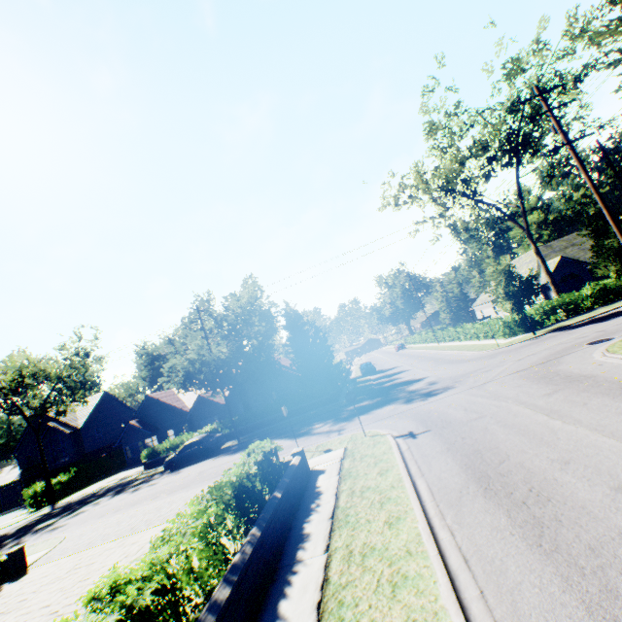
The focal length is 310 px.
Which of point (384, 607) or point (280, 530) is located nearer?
point (384, 607)

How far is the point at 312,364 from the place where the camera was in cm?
2977

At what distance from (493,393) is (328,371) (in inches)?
740

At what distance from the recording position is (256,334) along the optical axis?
30375 mm

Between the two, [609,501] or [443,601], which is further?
[609,501]

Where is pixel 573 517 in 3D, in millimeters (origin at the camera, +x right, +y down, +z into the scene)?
(4269, 3354, 5051)

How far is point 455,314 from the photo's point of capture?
254ft

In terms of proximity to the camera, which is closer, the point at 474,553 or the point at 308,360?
the point at 474,553

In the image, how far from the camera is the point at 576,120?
29391 millimetres

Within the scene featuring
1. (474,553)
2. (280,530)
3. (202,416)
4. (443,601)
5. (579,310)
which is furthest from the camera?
(202,416)

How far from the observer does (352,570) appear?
221 inches

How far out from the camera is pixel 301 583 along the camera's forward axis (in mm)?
5766

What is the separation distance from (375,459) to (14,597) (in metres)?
13.2

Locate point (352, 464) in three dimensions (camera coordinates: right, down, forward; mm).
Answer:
(1440, 5337, 10844)

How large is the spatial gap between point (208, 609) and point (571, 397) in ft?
36.3

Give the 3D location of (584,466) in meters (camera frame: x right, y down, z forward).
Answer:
(5.45, 3.11, 6.20)

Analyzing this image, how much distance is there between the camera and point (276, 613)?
17.3 ft

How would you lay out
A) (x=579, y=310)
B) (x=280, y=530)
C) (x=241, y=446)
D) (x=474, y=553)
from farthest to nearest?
(x=579, y=310), (x=241, y=446), (x=280, y=530), (x=474, y=553)

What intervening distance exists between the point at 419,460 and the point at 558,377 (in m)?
7.11

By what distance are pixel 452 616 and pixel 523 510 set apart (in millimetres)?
2587

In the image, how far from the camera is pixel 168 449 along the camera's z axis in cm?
2959

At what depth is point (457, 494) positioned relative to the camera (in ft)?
22.7

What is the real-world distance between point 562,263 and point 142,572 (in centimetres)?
4305
